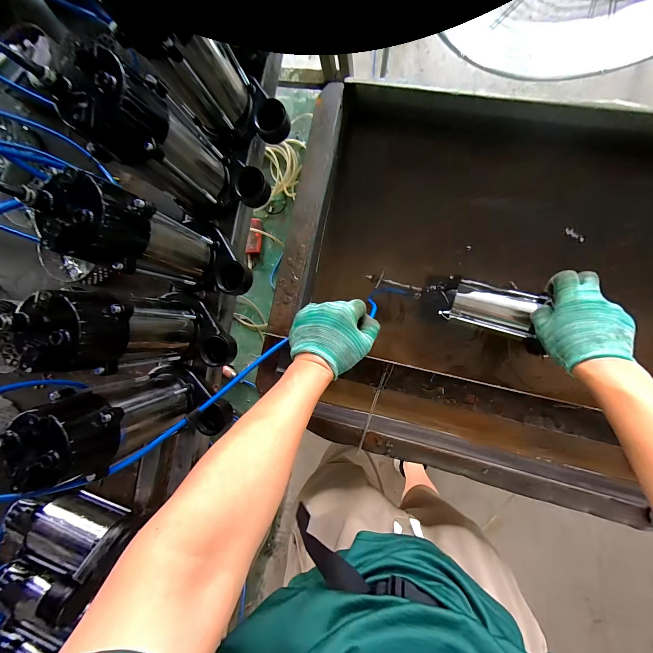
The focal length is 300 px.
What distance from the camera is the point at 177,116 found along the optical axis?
383 mm

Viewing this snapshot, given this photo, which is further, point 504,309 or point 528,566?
point 528,566

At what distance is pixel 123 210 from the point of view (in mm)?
322

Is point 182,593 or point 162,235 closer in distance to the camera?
point 182,593

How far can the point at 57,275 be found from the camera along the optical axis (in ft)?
1.89

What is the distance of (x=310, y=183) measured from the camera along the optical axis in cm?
49.5

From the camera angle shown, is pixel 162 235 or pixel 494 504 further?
pixel 494 504

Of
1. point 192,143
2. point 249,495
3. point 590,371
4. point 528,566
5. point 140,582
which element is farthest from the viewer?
point 528,566

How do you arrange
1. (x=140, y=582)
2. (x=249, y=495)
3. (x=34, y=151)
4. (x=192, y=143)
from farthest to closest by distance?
(x=34, y=151) → (x=192, y=143) → (x=249, y=495) → (x=140, y=582)

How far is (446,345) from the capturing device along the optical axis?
0.57 meters

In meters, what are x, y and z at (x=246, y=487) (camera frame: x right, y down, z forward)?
(-0.070, 0.142, 0.263)

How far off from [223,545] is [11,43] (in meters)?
0.90

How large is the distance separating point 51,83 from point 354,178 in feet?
1.47

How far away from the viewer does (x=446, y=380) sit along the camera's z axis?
1.517 feet

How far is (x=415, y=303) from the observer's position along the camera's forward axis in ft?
1.91

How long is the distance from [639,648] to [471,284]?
1.55 meters

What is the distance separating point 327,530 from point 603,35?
4.430 ft

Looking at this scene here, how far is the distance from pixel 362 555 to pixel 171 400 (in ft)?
1.18

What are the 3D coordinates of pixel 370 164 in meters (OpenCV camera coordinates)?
(0.086, -0.320, 0.590)

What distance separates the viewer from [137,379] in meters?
0.48

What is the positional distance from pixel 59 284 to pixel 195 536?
1.970ft

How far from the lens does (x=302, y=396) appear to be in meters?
0.35

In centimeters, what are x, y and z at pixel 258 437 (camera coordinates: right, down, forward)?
(-6.8, 11.1, 29.7)
